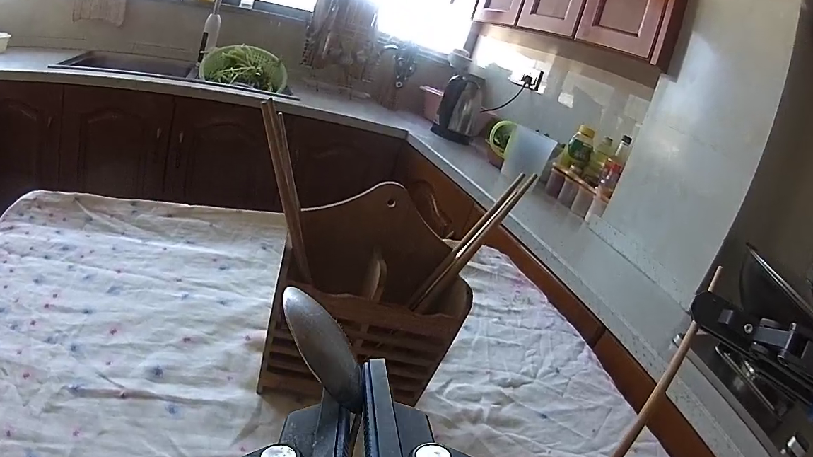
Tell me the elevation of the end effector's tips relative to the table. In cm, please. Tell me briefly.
I'd estimate 19.0 cm.
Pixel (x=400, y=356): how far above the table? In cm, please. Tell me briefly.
It's 6.7 cm up.
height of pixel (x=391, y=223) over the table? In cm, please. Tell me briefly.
It's 14.7 cm up.
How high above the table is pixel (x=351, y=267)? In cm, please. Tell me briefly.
Its height is 10.4 cm.
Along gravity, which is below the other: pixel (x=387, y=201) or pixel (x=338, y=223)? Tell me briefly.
It's pixel (x=338, y=223).
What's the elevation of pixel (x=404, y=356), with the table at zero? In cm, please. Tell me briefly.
Its height is 6.8 cm.
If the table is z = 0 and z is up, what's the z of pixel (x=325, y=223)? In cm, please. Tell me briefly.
It's 13.4 cm up.
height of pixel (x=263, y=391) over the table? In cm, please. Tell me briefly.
Its height is 0.0 cm.
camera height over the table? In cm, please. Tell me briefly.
It's 28.2 cm up.
